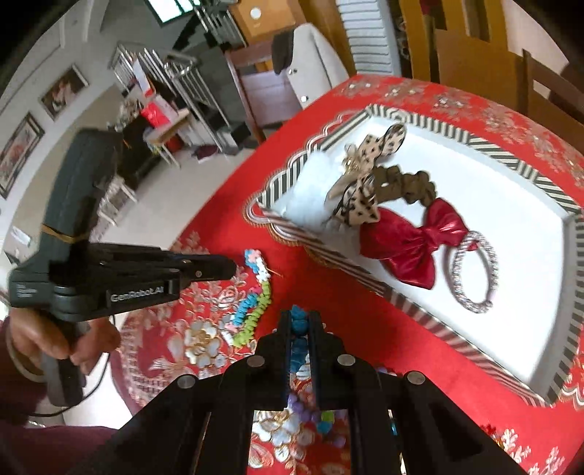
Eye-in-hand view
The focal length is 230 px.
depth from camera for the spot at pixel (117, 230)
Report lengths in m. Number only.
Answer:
2.062
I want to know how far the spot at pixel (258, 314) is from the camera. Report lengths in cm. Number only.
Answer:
19.2
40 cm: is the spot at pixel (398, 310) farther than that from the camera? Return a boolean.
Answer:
False
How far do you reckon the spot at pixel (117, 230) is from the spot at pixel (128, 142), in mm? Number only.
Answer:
1217
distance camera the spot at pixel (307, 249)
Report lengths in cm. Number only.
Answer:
21.4
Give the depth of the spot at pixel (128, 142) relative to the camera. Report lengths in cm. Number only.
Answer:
209.4
